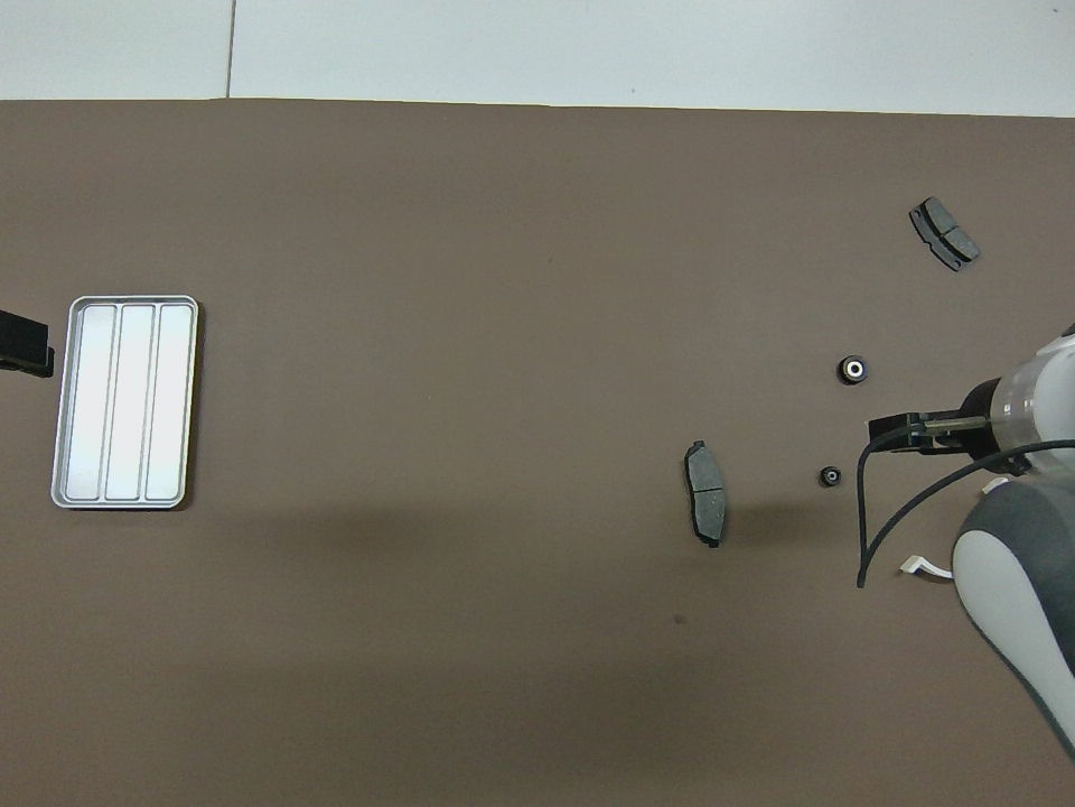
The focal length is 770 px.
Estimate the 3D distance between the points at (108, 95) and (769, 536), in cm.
94.4
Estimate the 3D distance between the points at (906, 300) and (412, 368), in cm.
58.0
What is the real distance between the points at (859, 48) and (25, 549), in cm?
113.9
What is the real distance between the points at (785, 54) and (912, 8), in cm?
17.8
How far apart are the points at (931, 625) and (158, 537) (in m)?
0.86
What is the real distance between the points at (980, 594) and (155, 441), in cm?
80.7
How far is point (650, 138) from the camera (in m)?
0.93
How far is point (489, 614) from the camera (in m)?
0.85
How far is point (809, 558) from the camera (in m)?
0.86
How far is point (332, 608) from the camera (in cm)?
85.0
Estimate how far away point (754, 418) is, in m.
0.88
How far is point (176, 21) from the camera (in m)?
0.94
